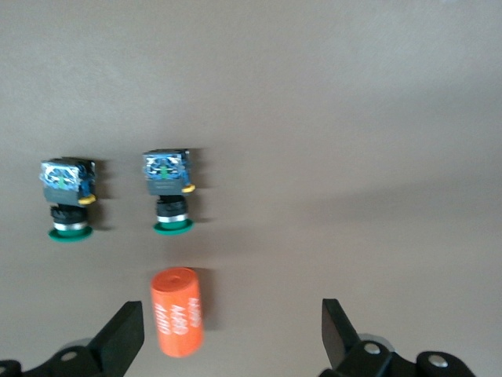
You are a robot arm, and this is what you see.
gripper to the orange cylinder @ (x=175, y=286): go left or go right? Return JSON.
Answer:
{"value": "left"}
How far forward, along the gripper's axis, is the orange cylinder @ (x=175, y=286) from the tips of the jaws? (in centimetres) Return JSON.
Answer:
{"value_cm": 13.4}
